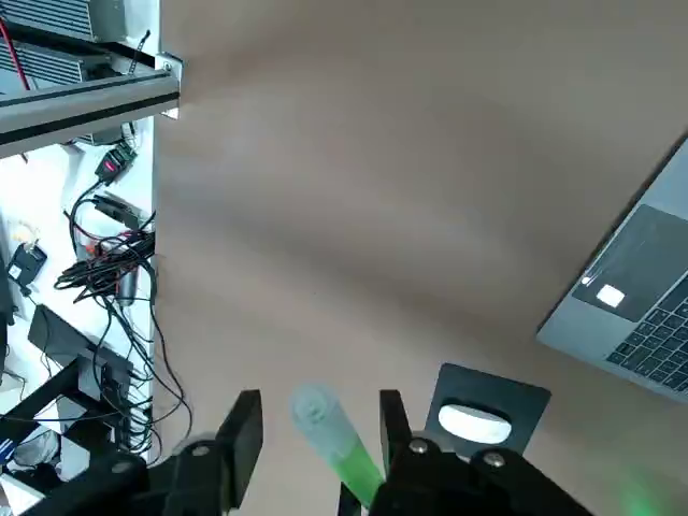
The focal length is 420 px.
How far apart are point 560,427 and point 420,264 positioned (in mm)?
344

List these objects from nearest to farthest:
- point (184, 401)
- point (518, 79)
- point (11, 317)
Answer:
point (518, 79) < point (184, 401) < point (11, 317)

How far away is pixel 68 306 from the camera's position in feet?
3.007

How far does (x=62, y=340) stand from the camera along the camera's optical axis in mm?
977

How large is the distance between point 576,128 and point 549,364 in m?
0.329

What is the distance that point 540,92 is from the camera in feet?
1.410

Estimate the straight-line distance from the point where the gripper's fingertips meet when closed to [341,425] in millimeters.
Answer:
57

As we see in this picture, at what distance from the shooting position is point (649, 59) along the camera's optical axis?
1.276 ft

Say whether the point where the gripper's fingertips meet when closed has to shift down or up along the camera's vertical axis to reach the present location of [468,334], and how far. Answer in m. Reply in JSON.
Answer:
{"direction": "down", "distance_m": 0.055}

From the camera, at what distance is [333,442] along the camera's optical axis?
0.196 metres

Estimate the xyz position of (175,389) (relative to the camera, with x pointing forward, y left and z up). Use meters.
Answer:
(0.931, 0.381, -0.292)

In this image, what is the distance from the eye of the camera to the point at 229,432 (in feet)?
0.387

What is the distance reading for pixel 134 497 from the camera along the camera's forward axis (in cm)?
9.7

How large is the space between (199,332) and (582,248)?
663 mm

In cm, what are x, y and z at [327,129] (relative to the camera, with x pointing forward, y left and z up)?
(52.3, 2.3, 16.4)

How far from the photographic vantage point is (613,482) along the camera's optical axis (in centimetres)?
65.5

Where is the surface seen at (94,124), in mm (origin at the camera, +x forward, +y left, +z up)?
(441, 269, 145)

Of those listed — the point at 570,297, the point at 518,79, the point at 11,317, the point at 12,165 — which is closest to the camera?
the point at 518,79

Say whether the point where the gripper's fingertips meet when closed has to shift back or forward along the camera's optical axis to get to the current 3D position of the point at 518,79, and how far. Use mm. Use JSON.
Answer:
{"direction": "forward", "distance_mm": 275}

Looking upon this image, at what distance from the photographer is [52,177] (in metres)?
0.732

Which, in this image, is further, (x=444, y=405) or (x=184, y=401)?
(x=184, y=401)

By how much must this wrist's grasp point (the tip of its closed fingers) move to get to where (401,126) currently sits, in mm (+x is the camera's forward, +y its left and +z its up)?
(337, -75, 213)

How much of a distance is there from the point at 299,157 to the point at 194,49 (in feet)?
0.618

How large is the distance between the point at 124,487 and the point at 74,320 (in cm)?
101.1

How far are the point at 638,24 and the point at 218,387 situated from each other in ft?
2.873

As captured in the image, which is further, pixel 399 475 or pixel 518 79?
pixel 518 79

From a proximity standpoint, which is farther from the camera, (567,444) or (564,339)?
(567,444)
